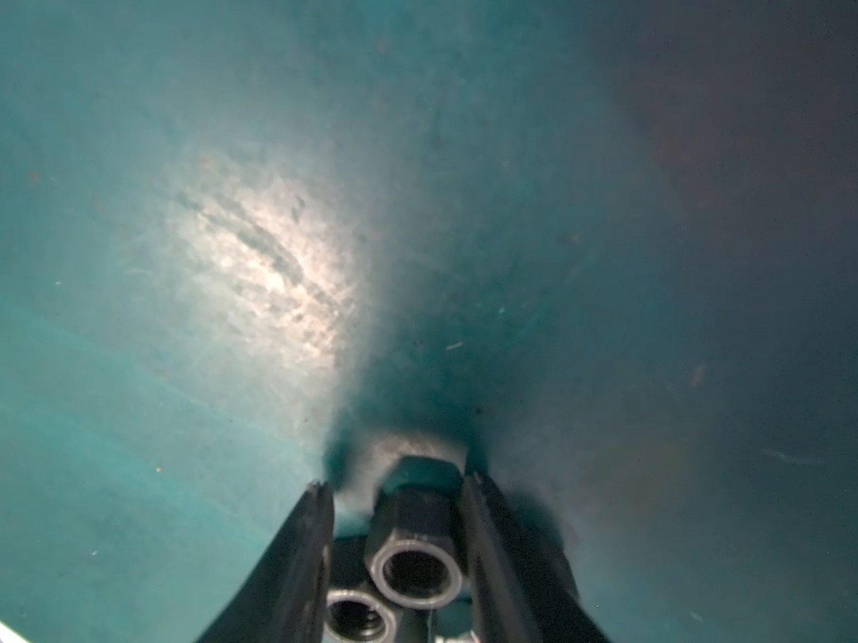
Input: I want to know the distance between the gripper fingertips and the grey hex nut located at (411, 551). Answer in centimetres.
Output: 1.1
